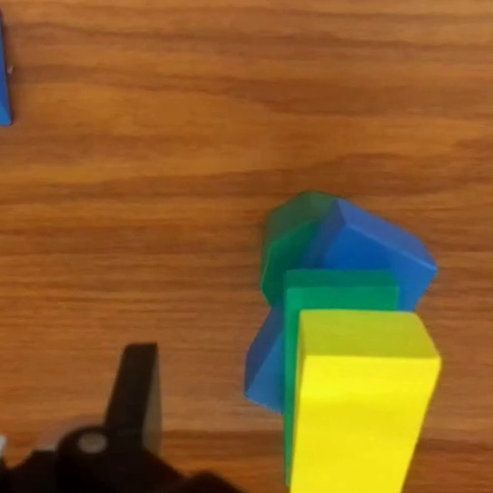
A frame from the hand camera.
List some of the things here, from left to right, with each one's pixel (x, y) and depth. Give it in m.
blue block: [264, 371]; 0.211 m
green block: [291, 227]; 0.234 m
green block: [303, 289]; 0.189 m
blue block: [349, 237]; 0.195 m

